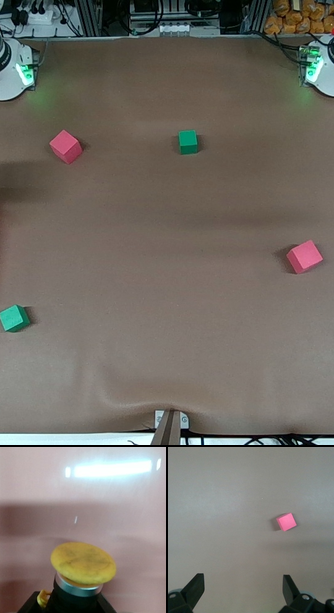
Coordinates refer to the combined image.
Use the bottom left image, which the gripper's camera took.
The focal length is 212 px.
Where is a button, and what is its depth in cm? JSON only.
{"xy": [82, 574], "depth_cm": 12.0}
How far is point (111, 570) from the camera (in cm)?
12.9
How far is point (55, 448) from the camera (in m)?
0.173
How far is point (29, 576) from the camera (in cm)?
19.2
